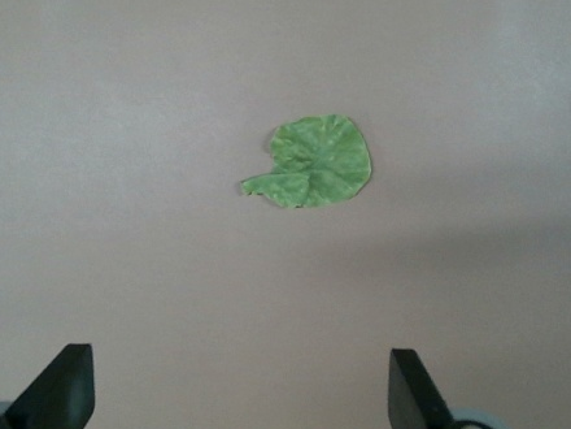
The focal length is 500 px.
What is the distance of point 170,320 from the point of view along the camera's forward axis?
59.4 centimetres

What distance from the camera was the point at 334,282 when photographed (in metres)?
0.589

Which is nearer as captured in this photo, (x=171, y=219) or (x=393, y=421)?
(x=393, y=421)

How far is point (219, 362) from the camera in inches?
23.58

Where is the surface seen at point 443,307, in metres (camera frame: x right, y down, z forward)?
(0.182, 0.107, 0.592)

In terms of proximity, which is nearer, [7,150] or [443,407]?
[443,407]

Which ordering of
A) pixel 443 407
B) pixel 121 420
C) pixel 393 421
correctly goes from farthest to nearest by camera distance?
pixel 121 420, pixel 393 421, pixel 443 407

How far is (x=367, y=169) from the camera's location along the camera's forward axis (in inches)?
22.42

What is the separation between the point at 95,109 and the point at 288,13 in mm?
249

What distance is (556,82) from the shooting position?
1.860 ft

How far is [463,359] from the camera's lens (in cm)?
59.8

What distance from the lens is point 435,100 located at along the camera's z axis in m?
0.569

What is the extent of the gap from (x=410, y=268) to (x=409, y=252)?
0.060 ft

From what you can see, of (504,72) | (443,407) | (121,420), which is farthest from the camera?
(121,420)

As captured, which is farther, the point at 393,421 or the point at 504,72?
the point at 504,72

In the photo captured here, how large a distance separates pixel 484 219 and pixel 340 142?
0.188 metres

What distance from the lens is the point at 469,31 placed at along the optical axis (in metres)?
0.561

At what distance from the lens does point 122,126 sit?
22.53 inches

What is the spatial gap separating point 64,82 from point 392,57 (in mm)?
379

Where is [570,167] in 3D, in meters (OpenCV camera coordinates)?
(0.325, -0.054, 0.576)

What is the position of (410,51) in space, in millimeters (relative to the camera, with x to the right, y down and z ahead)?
(142, -185, 564)

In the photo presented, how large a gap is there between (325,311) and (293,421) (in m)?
0.136

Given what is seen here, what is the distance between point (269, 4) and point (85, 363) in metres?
0.499
